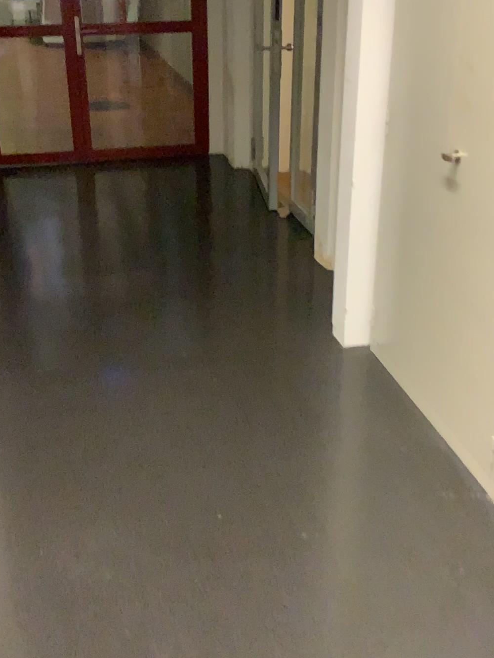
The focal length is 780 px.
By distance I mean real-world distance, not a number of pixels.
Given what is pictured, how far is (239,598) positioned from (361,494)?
568 millimetres

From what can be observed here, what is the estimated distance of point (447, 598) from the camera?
2.11 meters

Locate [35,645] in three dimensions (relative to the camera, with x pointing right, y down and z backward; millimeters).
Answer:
(-513, 768, -1947)

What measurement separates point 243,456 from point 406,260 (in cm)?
92

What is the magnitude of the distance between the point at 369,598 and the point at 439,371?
876mm

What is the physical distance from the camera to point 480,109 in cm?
222

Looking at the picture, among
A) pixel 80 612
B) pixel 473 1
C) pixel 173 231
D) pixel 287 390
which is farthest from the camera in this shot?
pixel 173 231

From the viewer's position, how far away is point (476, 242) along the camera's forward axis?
2.33 metres

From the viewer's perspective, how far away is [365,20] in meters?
2.78

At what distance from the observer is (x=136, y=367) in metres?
3.21

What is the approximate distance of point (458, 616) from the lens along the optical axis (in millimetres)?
2056

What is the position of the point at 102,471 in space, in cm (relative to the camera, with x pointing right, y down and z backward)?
(-47, 46, -257)

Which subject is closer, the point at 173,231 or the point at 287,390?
the point at 287,390

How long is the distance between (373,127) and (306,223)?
1.98 m

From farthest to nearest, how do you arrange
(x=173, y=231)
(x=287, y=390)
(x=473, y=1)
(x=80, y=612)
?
(x=173, y=231), (x=287, y=390), (x=473, y=1), (x=80, y=612)

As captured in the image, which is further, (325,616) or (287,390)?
(287,390)

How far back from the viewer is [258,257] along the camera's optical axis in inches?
172

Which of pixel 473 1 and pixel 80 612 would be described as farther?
pixel 473 1

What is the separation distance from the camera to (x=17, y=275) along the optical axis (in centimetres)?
412

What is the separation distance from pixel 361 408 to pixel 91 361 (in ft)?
3.73

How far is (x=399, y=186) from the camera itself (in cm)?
284

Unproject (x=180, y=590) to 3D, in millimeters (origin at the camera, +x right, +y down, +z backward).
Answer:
(-176, 687, -2116)

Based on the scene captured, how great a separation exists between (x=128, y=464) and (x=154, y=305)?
51.5 inches
